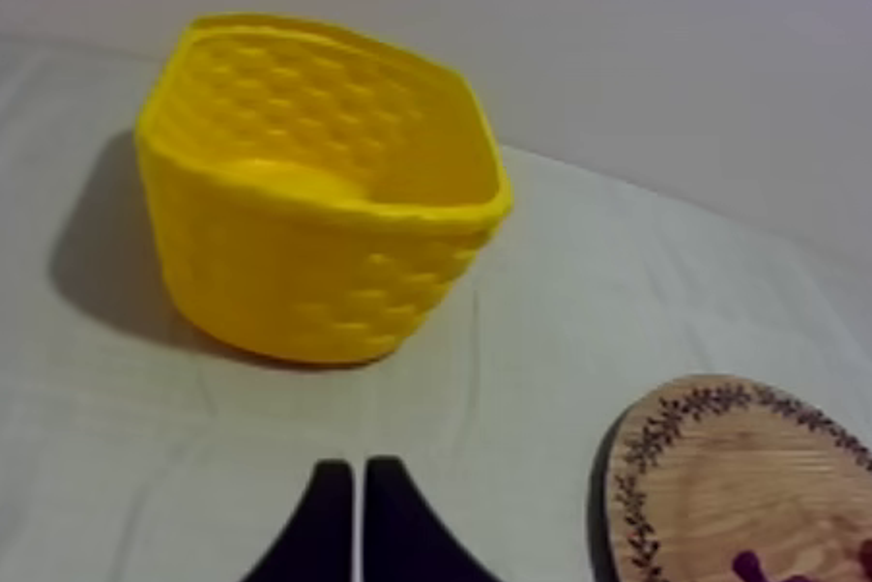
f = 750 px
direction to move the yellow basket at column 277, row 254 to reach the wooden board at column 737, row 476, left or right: right
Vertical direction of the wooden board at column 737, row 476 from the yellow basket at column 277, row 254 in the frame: down
